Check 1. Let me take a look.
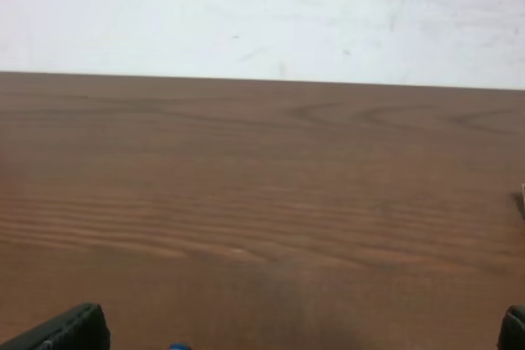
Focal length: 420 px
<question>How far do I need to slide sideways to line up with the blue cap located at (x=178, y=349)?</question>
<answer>That's 0.067 m left.</answer>
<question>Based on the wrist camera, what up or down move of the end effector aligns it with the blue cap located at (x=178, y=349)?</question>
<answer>About 0.119 m down.</answer>
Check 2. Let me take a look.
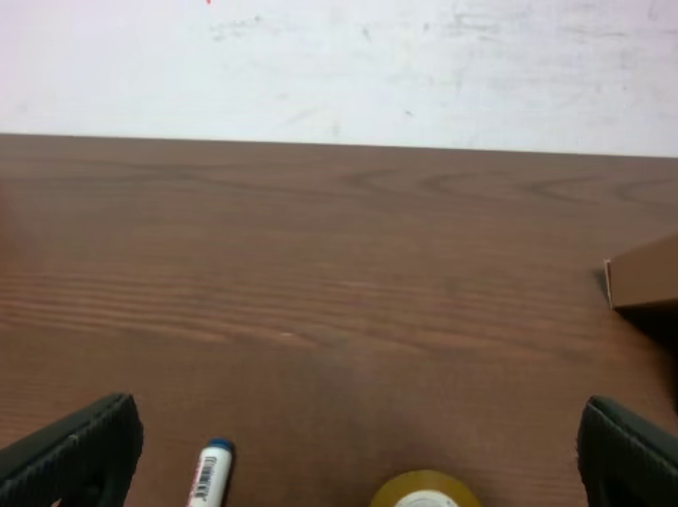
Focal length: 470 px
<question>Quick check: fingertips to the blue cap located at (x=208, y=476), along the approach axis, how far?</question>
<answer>0.083 m.</answer>
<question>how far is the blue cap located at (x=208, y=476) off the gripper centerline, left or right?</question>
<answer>About 0.069 m left.</answer>
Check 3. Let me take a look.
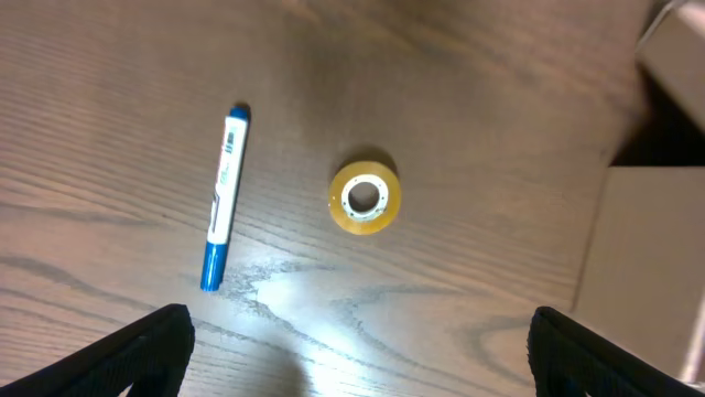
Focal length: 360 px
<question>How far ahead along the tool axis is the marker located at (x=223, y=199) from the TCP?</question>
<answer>0.163 m.</answer>
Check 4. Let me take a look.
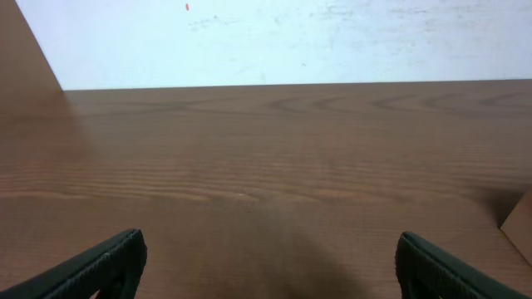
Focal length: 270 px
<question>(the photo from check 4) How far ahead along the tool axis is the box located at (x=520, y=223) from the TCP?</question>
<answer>Approximately 0.125 m.</answer>
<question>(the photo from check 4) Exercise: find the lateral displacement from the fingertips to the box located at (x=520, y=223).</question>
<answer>Something like 0.238 m right.</answer>
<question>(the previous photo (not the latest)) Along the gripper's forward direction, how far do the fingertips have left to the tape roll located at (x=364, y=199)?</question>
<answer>Roughly 0.186 m.</answer>
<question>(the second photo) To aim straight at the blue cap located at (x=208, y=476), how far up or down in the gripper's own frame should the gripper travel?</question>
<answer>Around 0.121 m down, I think.</answer>
